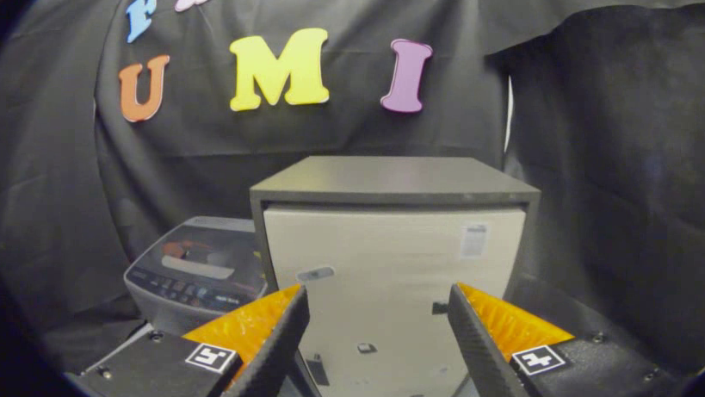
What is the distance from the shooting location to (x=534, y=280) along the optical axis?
742 mm

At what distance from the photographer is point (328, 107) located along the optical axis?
887 millimetres

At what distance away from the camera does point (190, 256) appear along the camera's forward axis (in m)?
0.61

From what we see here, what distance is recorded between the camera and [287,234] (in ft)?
1.14

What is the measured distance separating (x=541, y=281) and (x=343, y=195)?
79.3 centimetres

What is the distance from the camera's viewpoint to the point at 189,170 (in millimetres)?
972

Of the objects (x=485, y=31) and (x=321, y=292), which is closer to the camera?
(x=321, y=292)

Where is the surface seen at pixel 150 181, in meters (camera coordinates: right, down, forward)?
(-0.918, -0.065, 0.991)

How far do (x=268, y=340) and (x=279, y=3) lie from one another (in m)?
1.13

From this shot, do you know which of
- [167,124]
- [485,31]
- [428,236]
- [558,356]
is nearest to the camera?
[558,356]

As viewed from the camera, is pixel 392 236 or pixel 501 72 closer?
pixel 392 236

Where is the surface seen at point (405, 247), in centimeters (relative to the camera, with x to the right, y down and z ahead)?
(6.5, 7.1, 34.0)

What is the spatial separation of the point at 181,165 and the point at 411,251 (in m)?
1.02

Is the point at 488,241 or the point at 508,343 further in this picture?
the point at 488,241

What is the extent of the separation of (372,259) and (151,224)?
4.036 ft

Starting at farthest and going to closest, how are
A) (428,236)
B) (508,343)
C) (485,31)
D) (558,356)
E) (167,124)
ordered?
(167,124) → (485,31) → (428,236) → (508,343) → (558,356)

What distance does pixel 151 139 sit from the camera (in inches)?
36.61

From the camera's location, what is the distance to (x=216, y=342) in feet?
0.28

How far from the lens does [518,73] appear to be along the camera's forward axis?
0.67 metres

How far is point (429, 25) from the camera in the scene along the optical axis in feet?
2.51

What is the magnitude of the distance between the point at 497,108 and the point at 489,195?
2.105ft

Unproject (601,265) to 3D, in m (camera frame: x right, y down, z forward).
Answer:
(0.604, 0.212, 0.456)

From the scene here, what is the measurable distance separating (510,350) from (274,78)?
3.275 feet
